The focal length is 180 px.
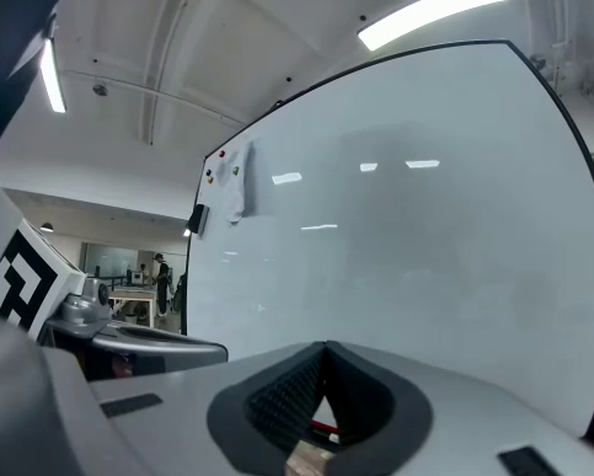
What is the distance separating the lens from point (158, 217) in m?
3.140

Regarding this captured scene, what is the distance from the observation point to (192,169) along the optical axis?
3313 millimetres

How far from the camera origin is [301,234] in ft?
1.307

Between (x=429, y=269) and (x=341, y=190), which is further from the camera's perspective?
(x=341, y=190)

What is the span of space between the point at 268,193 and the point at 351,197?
238 millimetres

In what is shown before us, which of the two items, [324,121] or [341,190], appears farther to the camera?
[324,121]

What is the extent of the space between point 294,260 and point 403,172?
0.276 metres

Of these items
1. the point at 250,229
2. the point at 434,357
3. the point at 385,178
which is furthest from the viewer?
the point at 250,229

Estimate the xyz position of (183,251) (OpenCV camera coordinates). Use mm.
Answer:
(-3167, 342, 4876)

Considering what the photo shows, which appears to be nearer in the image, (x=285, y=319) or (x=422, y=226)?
(x=422, y=226)

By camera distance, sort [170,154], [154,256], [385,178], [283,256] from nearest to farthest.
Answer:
[385,178] < [283,256] < [170,154] < [154,256]

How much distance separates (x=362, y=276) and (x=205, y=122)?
331.0 cm

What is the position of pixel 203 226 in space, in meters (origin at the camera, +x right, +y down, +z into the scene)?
(-0.363, -0.045, 0.696)

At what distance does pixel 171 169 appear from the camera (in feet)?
10.074

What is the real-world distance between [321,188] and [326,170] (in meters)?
0.045

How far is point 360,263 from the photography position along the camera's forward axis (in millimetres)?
306

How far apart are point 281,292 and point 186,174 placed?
375.5 centimetres

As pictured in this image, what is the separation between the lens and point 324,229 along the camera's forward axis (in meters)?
0.366

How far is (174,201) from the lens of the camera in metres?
3.141

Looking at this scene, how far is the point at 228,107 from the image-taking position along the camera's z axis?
236.4 centimetres

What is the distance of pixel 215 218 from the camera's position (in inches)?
25.61

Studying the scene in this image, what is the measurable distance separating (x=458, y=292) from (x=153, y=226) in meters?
5.951

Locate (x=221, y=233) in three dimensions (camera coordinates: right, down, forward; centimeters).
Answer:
(-24.8, -1.8, 60.5)
